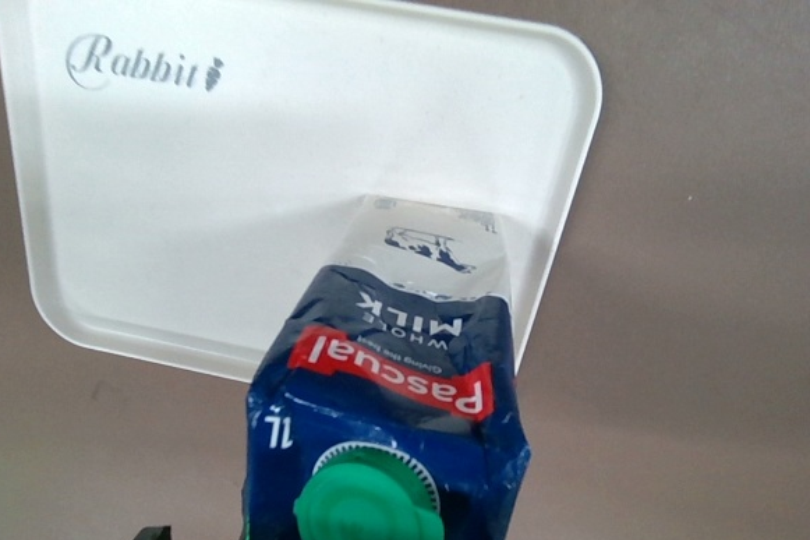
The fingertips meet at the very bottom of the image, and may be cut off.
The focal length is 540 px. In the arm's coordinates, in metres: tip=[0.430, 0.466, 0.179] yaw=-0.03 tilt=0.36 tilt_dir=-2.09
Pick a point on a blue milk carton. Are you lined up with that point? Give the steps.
Blue milk carton: at (385, 462)
Going straight down, the gripper lands at: (331, 533)
Error right in the image ≈ 0.020 m
Error up in the image ≈ 0.046 m
Image right, in the arm's axes = (cos(yaw), sin(yaw)) = (cos(-0.03), sin(-0.03)) = (1.000, -0.030)
Image up, in the arm's axes = (-sin(yaw), cos(yaw)) = (0.030, 1.000)
Move = error right × image right + error up × image up = 0.020 × (1.000, -0.030) + 0.046 × (0.030, 1.000) = (0.021, 0.045) m
Goal = tip + move = (0.430, 0.466) + (0.021, 0.045) = (0.451, 0.511) m
Length of the move = √(0.021² + 0.045²) = 0.050 m
Lined up (within 0.02 m)? 0.050 ≥ 0.02, so no
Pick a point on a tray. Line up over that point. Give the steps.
Tray: at (338, 168)
Going straight down, the gripper lands at: (331, 533)
Error right in the image ≈ -0.033 m
Error up in the image ≈ 0.083 m
Image right, in the arm's axes = (cos(yaw), sin(yaw)) = (cos(-0.03), sin(-0.03)) = (1.000, -0.030)
Image up, in the arm's axes = (-sin(yaw), cos(yaw)) = (0.030, 1.000)
Move = error right × image right + error up × image up = -0.033 × (1.000, -0.030) + 0.083 × (0.030, 1.000) = (-0.031, 0.084) m
Goal = tip + move = (0.430, 0.466) + (-0.031, 0.084) = (0.399, 0.550) m
Length of the move = √((-0.031)² + 0.084²) = 0.090 m
Already lined up (within 0.02 m)? 0.090 ≥ 0.02, so no
